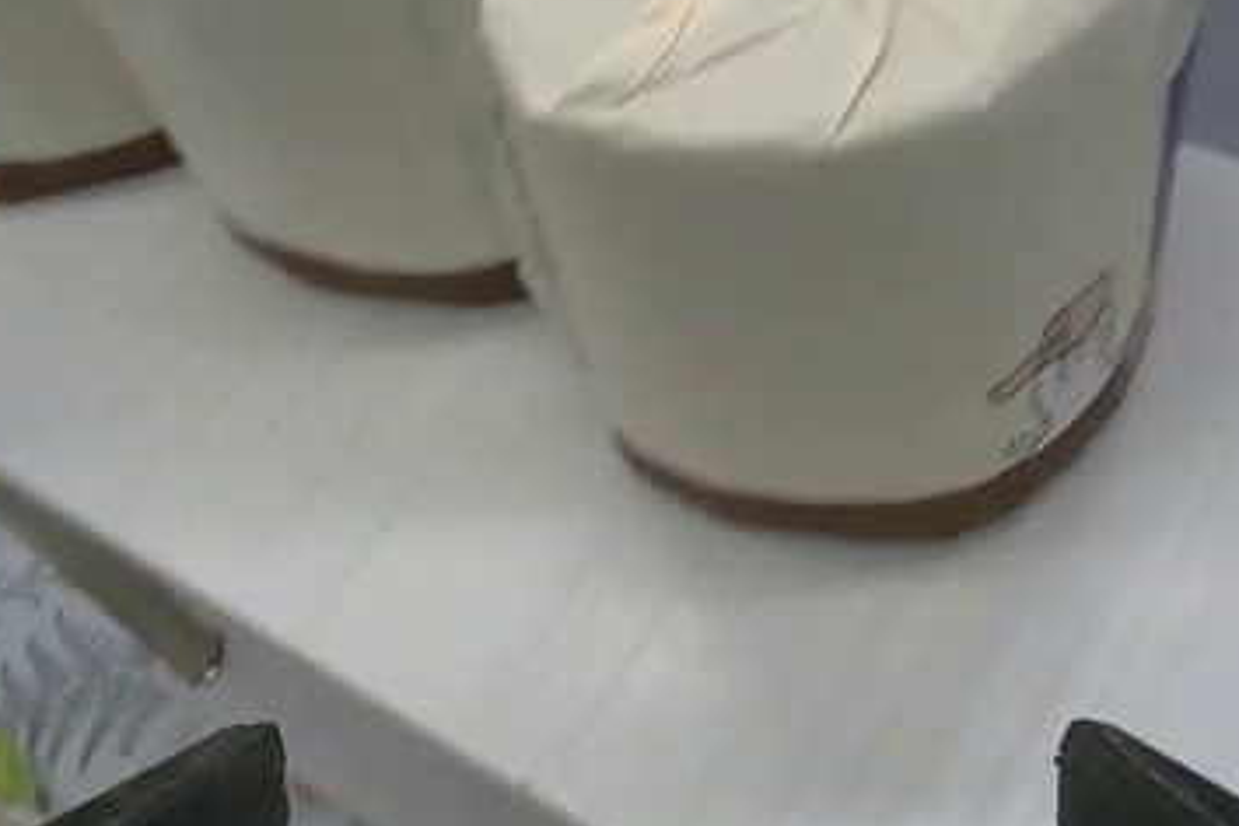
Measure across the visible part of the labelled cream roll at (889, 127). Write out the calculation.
Physical span ≈ 9.4 cm
Endpoints: (512, 127), (1163, 127)
Span in the image = 1163 - 512 = 651 px
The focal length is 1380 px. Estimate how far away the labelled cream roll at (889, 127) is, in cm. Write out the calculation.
Distance = focal length * physical span / span in the image = 1380 * 9.4 / 651 = 19.9 cm
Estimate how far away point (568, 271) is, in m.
0.219
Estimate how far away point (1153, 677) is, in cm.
24.5
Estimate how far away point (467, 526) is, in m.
0.287
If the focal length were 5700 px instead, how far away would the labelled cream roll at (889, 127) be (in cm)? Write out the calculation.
Distance = focal length * physical span / span in the image = 5700 * 9.4 / 651 = 82.3 cm
